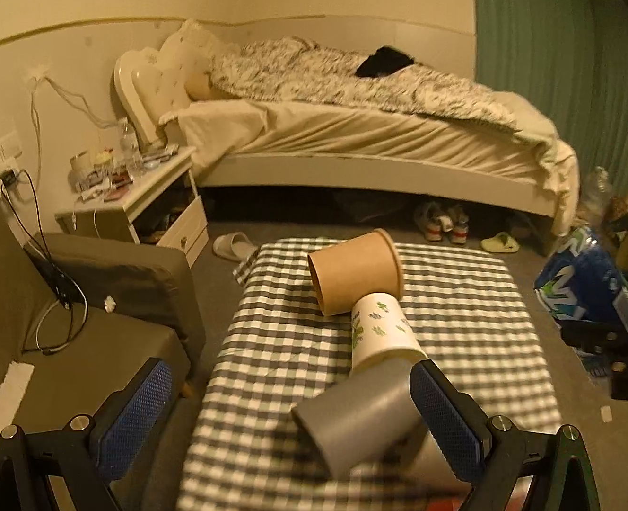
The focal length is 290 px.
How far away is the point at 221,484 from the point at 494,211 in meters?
1.699

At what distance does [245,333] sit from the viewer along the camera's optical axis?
0.313 m

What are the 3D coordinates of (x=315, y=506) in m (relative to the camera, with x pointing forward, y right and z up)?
(0.174, 0.006, -0.205)

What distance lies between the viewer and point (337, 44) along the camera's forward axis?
198.3 centimetres

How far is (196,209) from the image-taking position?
1182 millimetres

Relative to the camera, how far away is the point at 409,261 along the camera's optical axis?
0.407m

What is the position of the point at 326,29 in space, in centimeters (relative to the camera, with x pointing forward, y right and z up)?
(190.0, 15.0, 190.7)

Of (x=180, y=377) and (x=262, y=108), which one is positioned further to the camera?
(x=262, y=108)

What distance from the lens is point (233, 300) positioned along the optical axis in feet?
3.375

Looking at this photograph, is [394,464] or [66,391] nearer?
[394,464]

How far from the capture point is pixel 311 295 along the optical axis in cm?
36.1

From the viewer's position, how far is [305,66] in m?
1.440

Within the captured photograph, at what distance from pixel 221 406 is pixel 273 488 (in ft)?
0.318

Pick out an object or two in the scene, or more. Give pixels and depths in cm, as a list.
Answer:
- brown paper cup (355, 272): 29.7 cm
- grey cup (362, 423): 18.1 cm
- bed (371, 139): 105.8 cm
- cluttered nightstand (135, 191): 74.9 cm
- checkered table (282, 333): 31.4 cm
- pale cup (431, 459): 15.7 cm

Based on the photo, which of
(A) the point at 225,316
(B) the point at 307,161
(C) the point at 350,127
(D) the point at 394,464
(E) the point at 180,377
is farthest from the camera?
(B) the point at 307,161

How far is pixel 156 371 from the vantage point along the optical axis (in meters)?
0.090

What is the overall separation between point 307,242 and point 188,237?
2.788 feet

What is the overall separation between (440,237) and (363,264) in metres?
1.138
